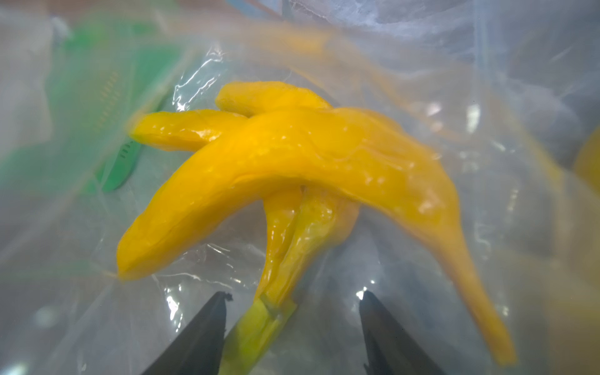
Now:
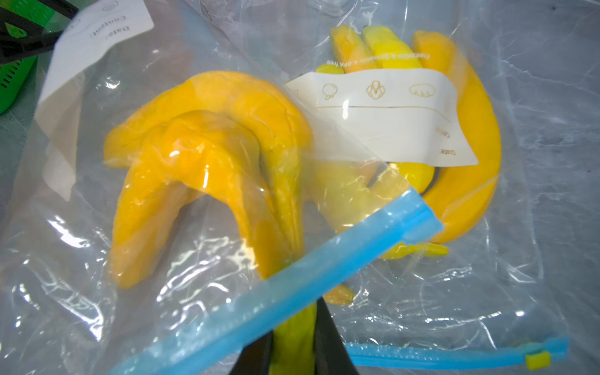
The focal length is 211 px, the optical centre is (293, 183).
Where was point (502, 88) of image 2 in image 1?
out of view
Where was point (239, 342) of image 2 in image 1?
moved
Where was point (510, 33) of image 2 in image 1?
out of view
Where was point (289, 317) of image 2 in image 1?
moved
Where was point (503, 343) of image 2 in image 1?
out of view
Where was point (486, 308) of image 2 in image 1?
out of view
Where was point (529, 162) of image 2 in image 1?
out of view
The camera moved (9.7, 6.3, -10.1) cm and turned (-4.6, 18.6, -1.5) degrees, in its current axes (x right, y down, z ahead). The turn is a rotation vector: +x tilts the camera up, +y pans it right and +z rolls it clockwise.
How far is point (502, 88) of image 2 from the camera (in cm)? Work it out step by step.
In image 1: out of view, so can't triangulate
Depth by eye ≈ 19.7 cm
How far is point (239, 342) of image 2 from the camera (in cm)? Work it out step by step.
In image 1: it moved, so can't triangulate
Depth by eye ≈ 7.1 cm
